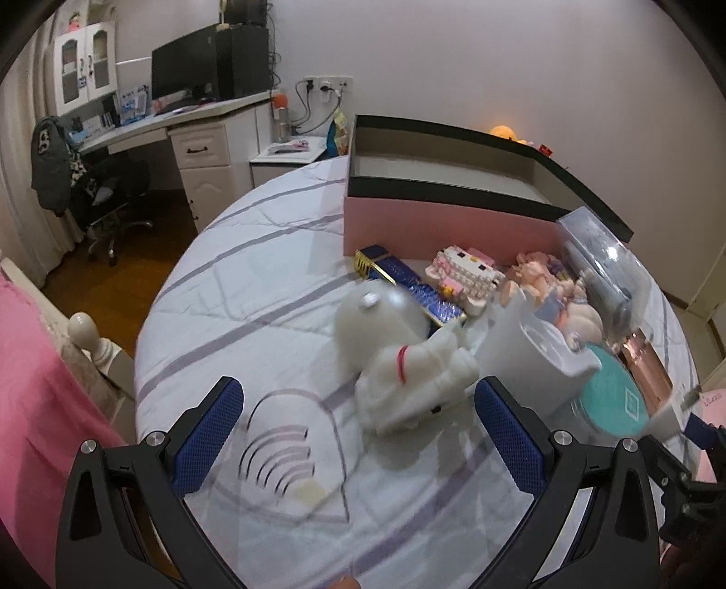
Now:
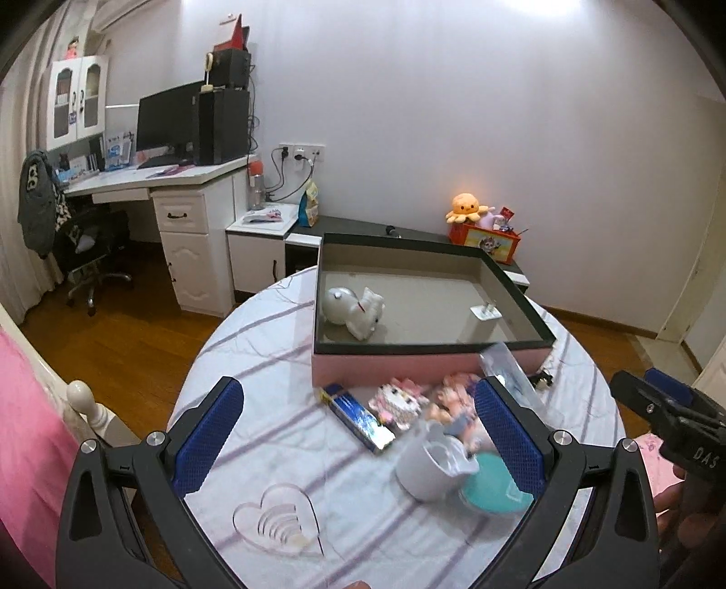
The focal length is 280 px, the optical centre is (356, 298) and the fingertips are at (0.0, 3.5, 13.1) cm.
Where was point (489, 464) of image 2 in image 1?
[605, 363]
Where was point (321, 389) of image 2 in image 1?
[357, 254]
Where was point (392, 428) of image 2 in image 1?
[462, 305]
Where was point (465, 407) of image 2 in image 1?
[555, 287]
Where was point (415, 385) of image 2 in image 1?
[484, 255]
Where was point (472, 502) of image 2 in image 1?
[590, 419]
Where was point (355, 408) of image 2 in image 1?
[407, 276]
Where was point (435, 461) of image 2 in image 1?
[541, 350]
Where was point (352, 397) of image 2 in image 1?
[402, 262]
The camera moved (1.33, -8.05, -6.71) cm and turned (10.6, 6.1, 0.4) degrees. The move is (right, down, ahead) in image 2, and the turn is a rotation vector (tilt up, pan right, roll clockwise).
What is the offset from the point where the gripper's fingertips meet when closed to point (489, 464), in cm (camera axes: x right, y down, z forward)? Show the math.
Match in image 1: (605, 363)
Lens distortion: too large to triangulate
Depth by eye ≈ 17.4 cm
Right of the camera ≈ 10.5 cm
Down from the camera ≈ 13.2 cm
Offset = (right, down, depth) - fingertips = (10.5, 13.2, 17.4) - (0.0, 3.5, 13.1) = (10.5, 9.7, 4.3) cm
Would the fingertips close on that exact spot? no
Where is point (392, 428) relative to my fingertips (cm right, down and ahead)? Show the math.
Match in image 1: (462, 305)
Lens distortion: too large to triangulate
Depth by eye ≈ 22.4 cm
Right of the camera ≈ 3.1 cm
Down from the camera ≈ 11.4 cm
Offset = (right, down, depth) - fingertips = (3.1, 11.4, 22.4) - (0.0, 3.5, 13.1) = (3.1, 7.9, 9.3) cm
Would the fingertips close on that exact spot? no
